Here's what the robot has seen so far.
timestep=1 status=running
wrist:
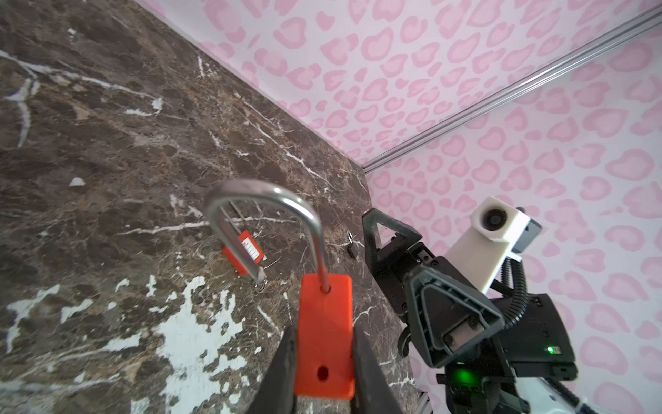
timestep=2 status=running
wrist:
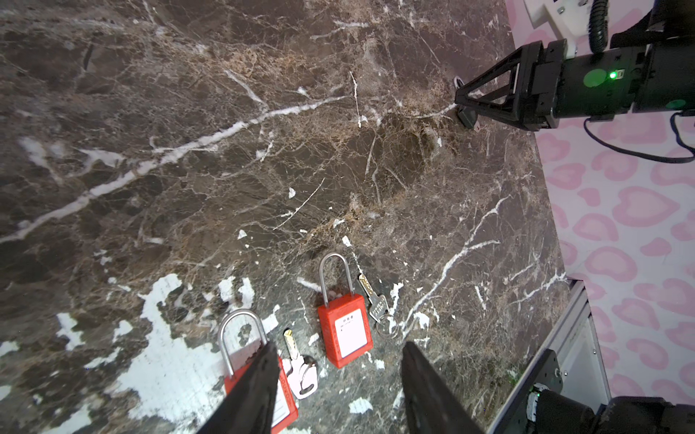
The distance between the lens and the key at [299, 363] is 0.201 metres.
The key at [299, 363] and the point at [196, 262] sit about 0.111 metres from each other.
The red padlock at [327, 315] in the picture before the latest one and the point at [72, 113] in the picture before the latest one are 0.327 metres apart.
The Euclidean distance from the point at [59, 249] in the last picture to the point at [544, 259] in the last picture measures 0.627 metres.
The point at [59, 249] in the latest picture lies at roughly 0.139 metres from the camera.
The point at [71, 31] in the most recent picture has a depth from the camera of 0.149 metres.
